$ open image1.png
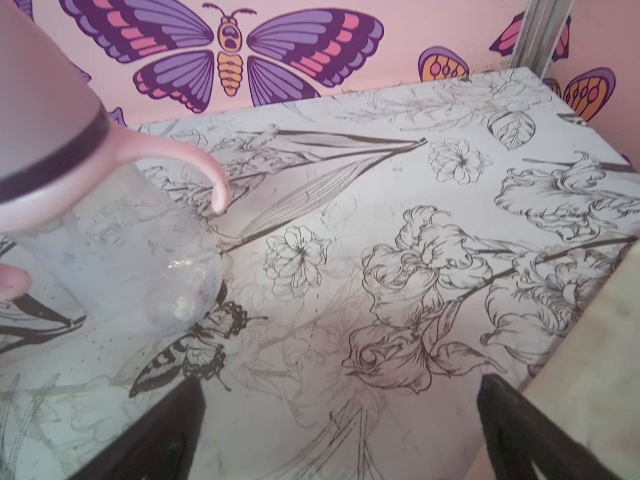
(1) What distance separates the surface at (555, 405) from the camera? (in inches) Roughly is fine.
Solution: 5 in.
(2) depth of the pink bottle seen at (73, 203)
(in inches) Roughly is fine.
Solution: 5 in.
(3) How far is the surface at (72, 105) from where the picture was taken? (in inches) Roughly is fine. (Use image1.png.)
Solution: 4 in.
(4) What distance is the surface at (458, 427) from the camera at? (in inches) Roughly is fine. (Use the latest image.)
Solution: 6 in.
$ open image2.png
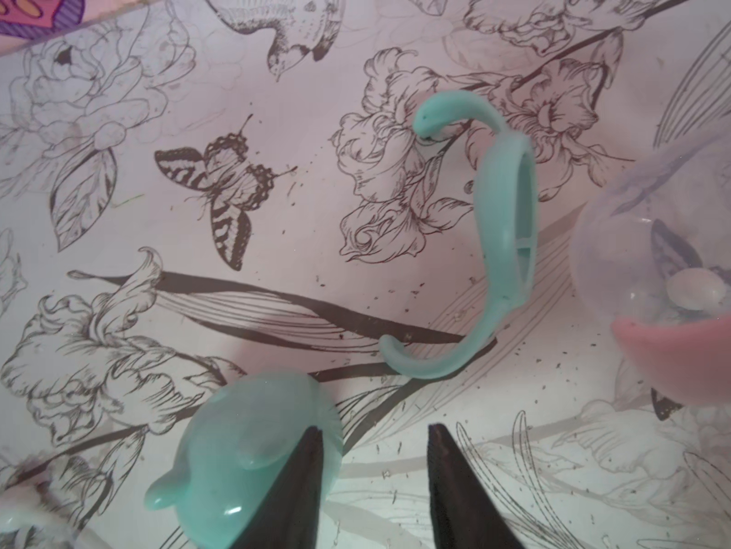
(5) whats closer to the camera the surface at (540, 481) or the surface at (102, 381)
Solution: The surface at (540, 481).
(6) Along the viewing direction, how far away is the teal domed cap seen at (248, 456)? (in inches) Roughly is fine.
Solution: 4 in.
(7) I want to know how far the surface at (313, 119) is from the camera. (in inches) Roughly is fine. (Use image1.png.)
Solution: 14 in.
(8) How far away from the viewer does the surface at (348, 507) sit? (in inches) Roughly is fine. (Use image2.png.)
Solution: 6 in.
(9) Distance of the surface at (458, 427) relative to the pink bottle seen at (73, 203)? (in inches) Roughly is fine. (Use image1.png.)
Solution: 8 in.
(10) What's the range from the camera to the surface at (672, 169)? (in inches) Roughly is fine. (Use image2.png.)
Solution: 6 in.
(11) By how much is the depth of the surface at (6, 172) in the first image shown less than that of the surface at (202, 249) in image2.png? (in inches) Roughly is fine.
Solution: 3 in.
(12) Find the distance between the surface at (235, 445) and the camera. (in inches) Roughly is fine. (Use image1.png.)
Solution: 7 in.
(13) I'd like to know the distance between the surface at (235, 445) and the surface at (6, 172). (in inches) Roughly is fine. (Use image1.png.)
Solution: 6 in.
